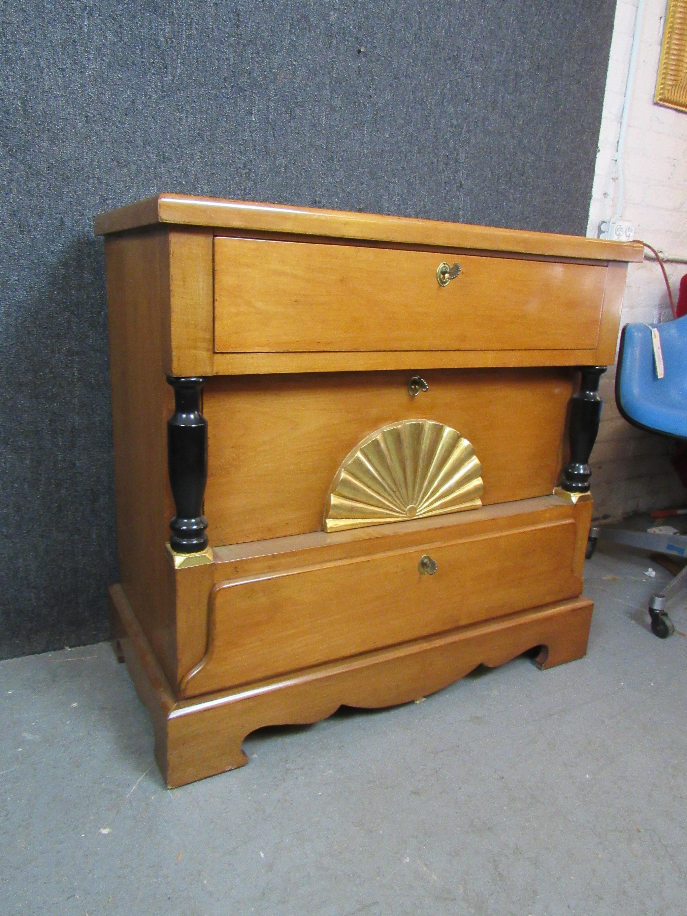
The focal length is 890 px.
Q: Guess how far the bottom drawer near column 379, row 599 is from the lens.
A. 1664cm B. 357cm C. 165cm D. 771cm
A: C. 165cm
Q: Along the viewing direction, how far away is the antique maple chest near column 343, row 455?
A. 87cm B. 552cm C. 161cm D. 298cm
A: C. 161cm
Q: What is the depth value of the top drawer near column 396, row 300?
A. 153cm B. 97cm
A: A. 153cm
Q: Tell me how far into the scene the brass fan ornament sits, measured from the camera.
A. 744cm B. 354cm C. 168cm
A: C. 168cm
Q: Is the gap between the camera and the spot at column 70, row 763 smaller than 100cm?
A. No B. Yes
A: A. No
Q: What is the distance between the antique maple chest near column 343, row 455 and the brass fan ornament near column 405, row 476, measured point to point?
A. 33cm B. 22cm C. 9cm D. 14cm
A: D. 14cm
